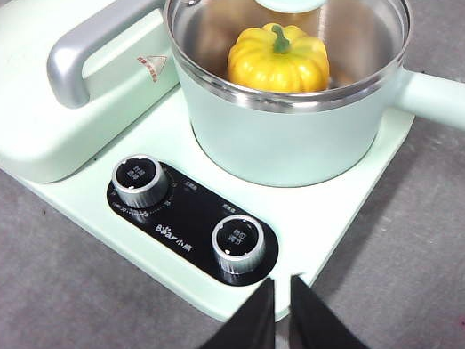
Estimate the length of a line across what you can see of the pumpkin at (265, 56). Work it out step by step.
True span ≈ 7.5 cm
Edges: (229, 53), (328, 63)
Apparent span = √((328 − 229)² + (63 − 53)²) = 100 px
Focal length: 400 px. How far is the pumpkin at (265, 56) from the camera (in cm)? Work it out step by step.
Distance = focal length × true span / apparent span = 400 × 7.5 / 100 = 30.0 cm
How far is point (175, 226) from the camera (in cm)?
27.3
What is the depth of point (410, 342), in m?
0.292
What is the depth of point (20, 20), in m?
0.338
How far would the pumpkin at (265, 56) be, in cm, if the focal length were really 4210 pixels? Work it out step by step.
Distance = focal length × true span / apparent span = 4210 × 7.5 / 100 = 315.8 cm
